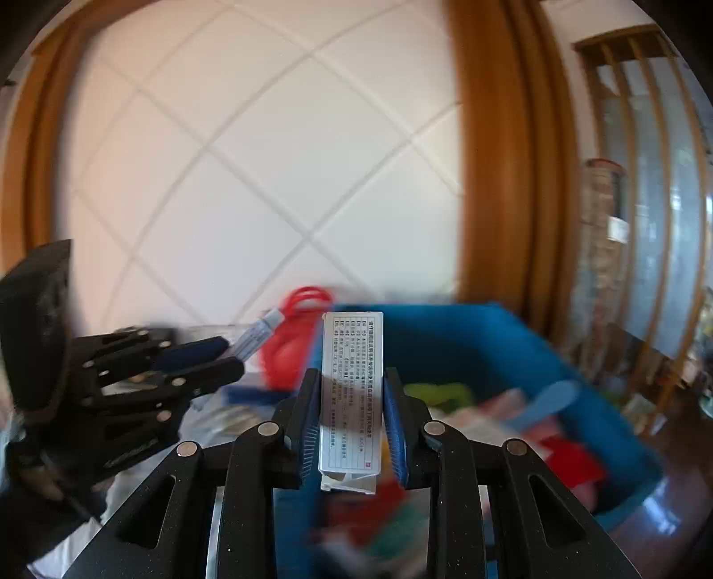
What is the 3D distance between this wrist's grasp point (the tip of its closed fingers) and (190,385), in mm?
85

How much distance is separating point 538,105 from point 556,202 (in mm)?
321

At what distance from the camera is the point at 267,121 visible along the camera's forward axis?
0.61 meters

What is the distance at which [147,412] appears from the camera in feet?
0.32

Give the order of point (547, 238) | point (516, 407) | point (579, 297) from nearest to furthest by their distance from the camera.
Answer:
point (516, 407)
point (547, 238)
point (579, 297)

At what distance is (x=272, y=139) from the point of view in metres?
0.63

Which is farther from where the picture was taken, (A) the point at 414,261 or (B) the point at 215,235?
(A) the point at 414,261

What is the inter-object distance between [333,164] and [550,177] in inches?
25.80

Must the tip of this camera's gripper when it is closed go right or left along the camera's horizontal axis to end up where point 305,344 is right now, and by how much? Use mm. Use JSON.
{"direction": "left", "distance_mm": 114}

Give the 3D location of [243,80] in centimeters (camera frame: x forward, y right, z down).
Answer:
(54.9, -30.8, -64.0)

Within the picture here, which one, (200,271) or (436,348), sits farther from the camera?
(200,271)

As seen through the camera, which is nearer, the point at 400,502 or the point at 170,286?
the point at 400,502

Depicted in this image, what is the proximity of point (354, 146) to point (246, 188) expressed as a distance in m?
0.32

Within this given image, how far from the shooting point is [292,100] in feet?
1.97

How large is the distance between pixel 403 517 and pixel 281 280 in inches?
26.52

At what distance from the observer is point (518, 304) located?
2.406ft

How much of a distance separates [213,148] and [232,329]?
0.54m

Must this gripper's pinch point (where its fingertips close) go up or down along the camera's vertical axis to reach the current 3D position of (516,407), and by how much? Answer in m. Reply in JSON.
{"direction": "down", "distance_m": 0.137}

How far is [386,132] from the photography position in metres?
0.67

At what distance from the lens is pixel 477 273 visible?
2.380 ft

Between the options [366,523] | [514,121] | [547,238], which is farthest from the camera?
[547,238]

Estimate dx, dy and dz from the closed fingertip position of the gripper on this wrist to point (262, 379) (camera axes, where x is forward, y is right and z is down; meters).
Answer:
(0.672, -0.276, 0.198)

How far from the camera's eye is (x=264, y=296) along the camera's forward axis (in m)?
0.77

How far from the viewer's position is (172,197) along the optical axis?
632 millimetres

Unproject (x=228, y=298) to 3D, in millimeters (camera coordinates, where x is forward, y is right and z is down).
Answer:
(754, -362, -17)

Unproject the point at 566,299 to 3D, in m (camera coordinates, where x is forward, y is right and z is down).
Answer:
(0.755, 0.758, -0.017)

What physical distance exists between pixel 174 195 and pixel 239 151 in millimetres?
229
